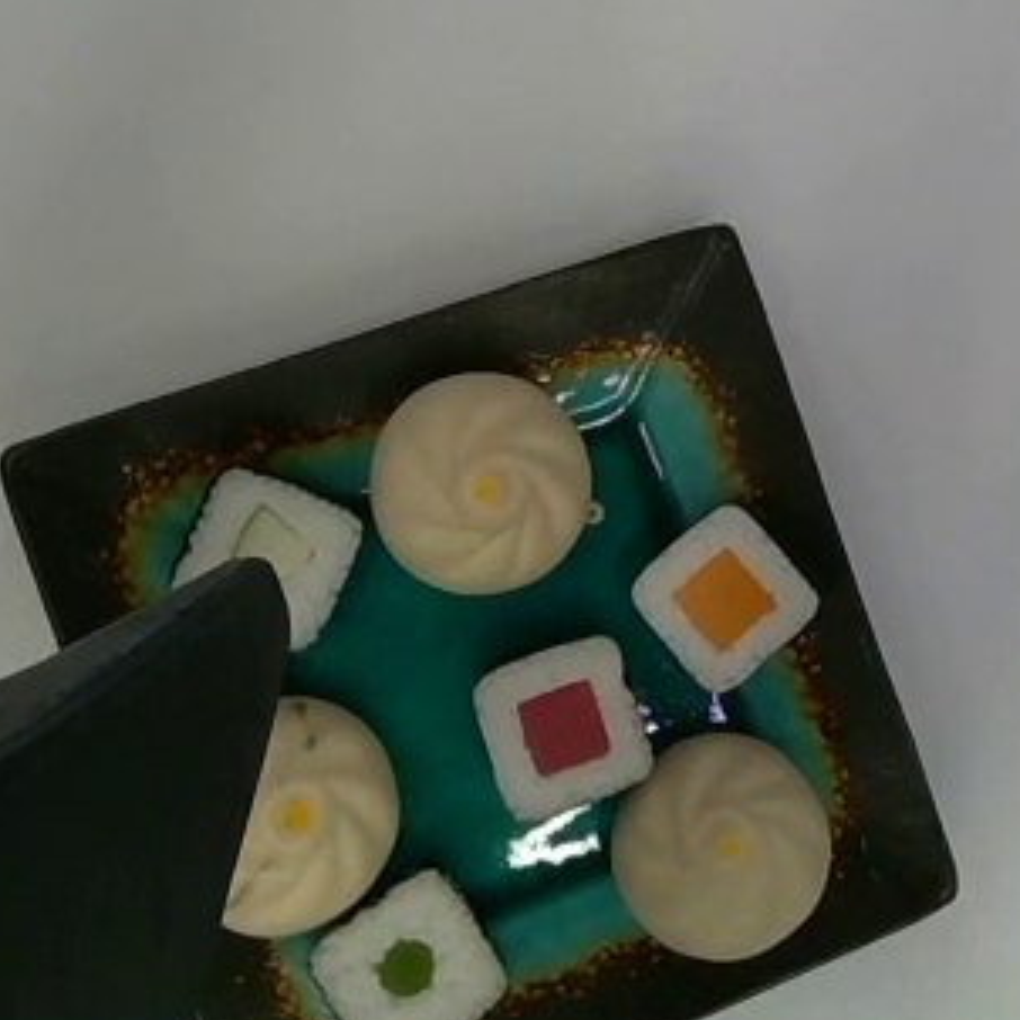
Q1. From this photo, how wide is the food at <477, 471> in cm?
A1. 5.6cm

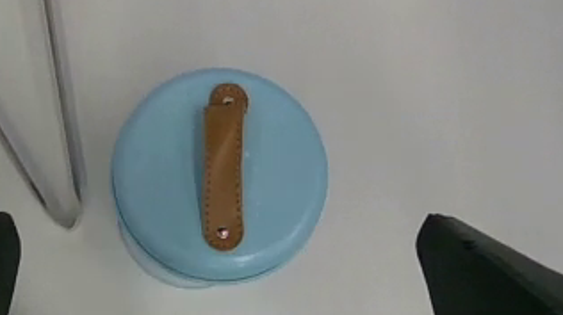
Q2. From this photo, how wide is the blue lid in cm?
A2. 10.5cm

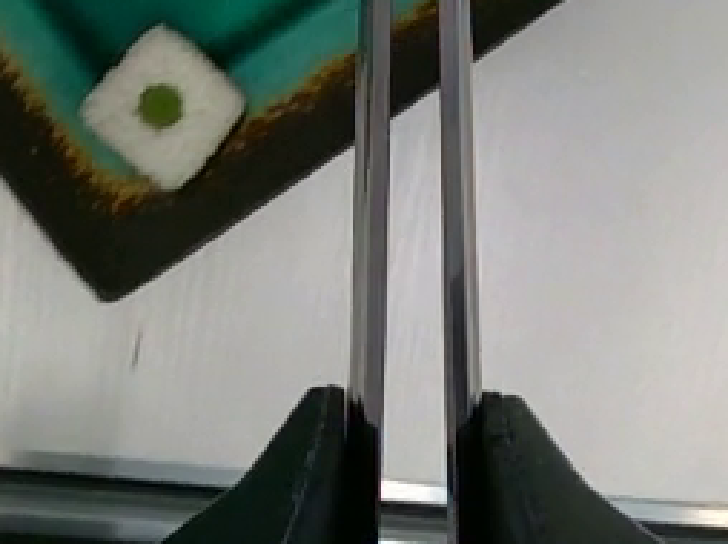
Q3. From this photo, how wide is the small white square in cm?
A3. 3.9cm

